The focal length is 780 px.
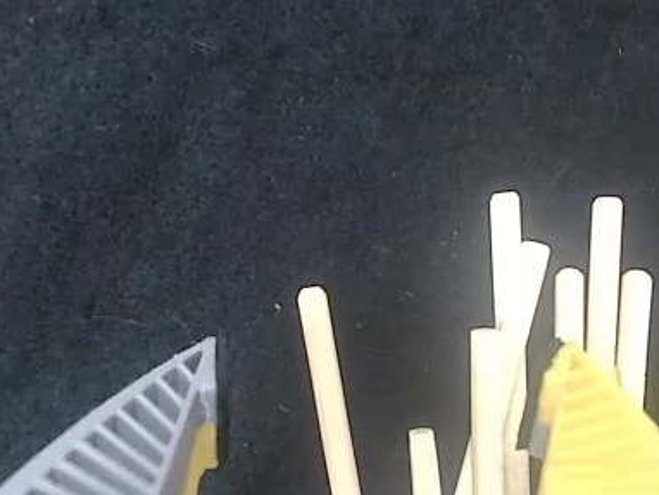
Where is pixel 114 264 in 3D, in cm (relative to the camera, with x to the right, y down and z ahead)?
(-4.2, 0.3, 15.1)

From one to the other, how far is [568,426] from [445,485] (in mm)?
53

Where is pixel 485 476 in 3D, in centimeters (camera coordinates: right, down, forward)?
(3.0, 4.4, 15.1)

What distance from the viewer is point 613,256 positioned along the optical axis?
16.1cm

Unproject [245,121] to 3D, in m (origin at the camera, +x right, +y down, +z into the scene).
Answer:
(-0.017, -0.025, 0.155)

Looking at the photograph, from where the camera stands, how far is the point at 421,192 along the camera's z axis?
0.158 metres

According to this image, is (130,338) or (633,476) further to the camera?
(130,338)

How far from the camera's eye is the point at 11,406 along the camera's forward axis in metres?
0.148

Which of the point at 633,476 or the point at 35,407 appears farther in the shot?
the point at 35,407

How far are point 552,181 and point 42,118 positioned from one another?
0.335 feet

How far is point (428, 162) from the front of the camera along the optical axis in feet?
0.518

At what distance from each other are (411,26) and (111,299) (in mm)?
80

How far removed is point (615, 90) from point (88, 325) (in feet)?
0.378

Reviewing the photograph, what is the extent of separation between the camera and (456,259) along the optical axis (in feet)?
0.517

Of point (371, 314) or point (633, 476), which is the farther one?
point (371, 314)

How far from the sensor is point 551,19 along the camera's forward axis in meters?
0.161

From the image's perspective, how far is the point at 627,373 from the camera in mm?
160

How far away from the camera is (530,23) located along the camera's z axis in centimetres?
16.1

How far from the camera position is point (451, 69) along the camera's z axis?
6.27 inches

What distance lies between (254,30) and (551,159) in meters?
0.065

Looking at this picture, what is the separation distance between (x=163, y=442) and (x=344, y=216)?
0.068 meters
